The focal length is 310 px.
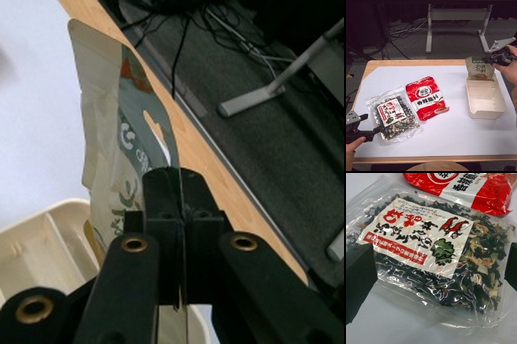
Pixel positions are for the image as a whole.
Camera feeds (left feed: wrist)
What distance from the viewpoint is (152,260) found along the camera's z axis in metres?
0.065

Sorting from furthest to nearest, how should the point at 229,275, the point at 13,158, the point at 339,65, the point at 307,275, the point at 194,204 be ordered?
1. the point at 339,65
2. the point at 307,275
3. the point at 13,158
4. the point at 194,204
5. the point at 229,275

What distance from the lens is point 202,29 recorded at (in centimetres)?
169.7

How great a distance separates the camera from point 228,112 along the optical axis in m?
1.454

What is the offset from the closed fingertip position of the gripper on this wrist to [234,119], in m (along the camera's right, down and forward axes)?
(0.289, -0.252, 1.379)

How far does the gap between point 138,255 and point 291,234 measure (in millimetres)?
1397

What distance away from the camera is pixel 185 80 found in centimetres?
146.5

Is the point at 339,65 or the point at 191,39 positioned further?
the point at 191,39

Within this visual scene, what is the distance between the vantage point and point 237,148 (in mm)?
1423

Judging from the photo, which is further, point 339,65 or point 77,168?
point 339,65

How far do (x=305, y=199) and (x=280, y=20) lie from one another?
3.507ft

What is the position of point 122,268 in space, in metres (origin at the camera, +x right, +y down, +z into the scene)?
(-0.010, 0.019, 0.062)

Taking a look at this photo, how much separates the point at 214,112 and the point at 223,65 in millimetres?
340

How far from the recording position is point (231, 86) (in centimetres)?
158.9

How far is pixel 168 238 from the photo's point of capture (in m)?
0.078

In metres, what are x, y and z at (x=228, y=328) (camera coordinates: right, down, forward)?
(0.012, 0.034, 0.069)

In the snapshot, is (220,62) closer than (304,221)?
No

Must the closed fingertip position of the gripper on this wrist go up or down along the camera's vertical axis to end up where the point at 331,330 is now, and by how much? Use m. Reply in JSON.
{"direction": "down", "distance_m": 0.017}

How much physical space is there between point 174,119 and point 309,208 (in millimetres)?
1231

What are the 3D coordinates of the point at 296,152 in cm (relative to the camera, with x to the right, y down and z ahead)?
(60.2, -9.5, 158.4)

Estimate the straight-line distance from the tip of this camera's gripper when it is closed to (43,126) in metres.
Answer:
0.239

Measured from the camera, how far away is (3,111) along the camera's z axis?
294 mm

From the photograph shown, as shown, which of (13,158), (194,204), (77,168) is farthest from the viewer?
(77,168)

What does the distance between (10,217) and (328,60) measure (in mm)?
1505

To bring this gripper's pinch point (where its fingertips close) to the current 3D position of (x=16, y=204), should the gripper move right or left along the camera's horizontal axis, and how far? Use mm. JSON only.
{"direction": "left", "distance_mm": 136}

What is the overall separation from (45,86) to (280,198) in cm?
125.4

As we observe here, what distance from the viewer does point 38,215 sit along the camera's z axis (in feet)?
0.710
